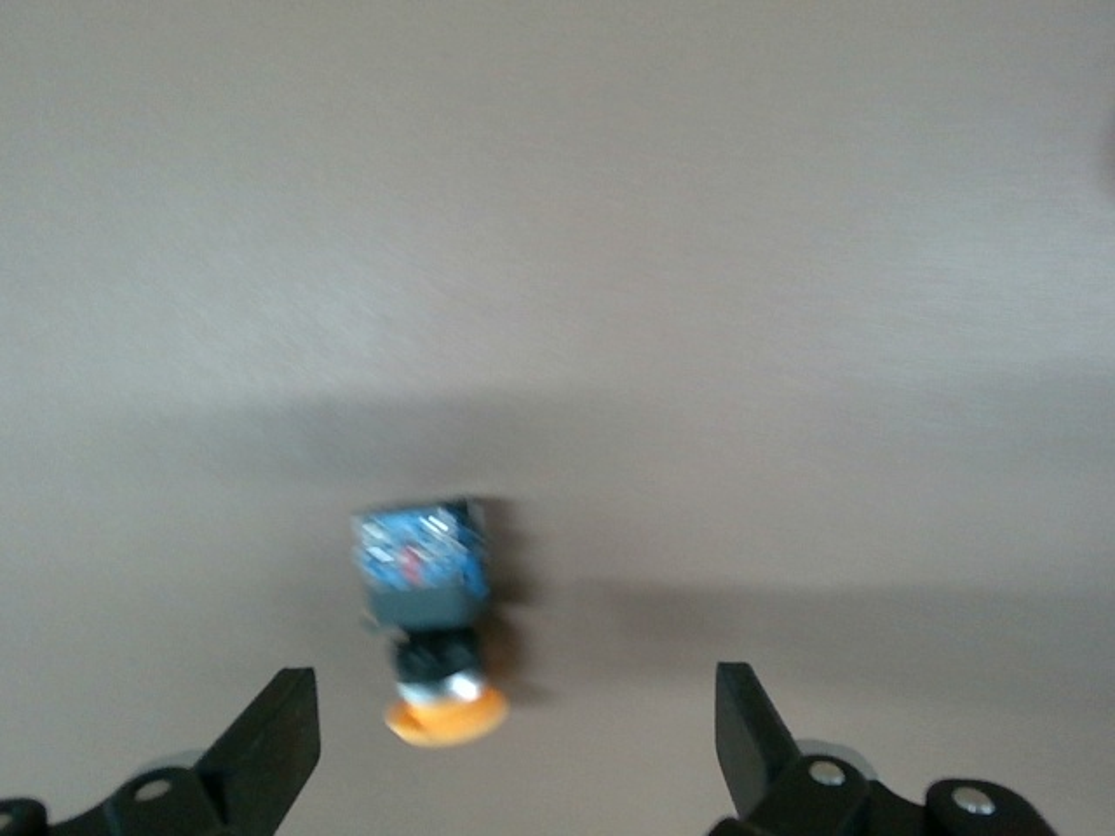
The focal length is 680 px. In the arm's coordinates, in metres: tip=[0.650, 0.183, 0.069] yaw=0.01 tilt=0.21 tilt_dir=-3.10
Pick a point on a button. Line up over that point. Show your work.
Button: pixel (446, 718)
Going straight down, the gripper lands at: (579, 579)
Offset right in the picture: about -0.041 m
Offset up in the picture: about -0.042 m
Picture right, in the arm's axes = (cos(yaw), sin(yaw)) = (cos(0.01), sin(0.01)) = (1.000, 0.010)
Picture up, in the arm's axes = (-sin(yaw), cos(yaw)) = (-0.010, 1.000)
Move = offset right * picture right + offset up * picture up = -0.041 * (1.000, 0.010) + (-0.042) * (-0.010, 1.000) = (-0.041, -0.042) m
Target = tip + move = (0.650, 0.183) + (-0.041, -0.042) = (0.609, 0.141) m
Distance to move = sqrt((-0.041)^2 + (-0.042)^2) = 0.059 m
Lined up before the move (within 0.02 m)? 0.059 >= 0.02, so no
